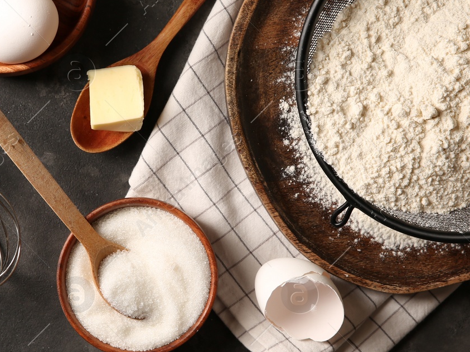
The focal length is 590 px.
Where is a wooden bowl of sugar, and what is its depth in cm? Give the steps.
Pixel: (90, 299)
Endpoints: (66, 316), (206, 237)
Span in pixels = √((206 − 66)² + (316 − 237)²) = 161 px
True span ≈ 10.4 cm
Distance = focal length × true span / span in pixels = 590 × 10.4 / 161 = 38.1 cm
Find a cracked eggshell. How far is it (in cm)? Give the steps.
Pixel: (299, 298)
Endpoints: (260, 267), (338, 330)
Span in pixels = √((338 − 260)² + (330 − 267)²) = 100 px
True span ≈ 6.4 cm
Distance = focal length × true span / span in pixels = 590 × 6.4 / 100 = 37.8 cm
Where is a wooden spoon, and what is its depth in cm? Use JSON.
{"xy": [170, 30], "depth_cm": 39.7}
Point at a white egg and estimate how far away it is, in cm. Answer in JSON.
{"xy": [14, 22], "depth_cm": 35.1}
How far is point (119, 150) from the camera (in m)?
0.412
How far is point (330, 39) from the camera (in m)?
0.354
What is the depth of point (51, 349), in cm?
41.6
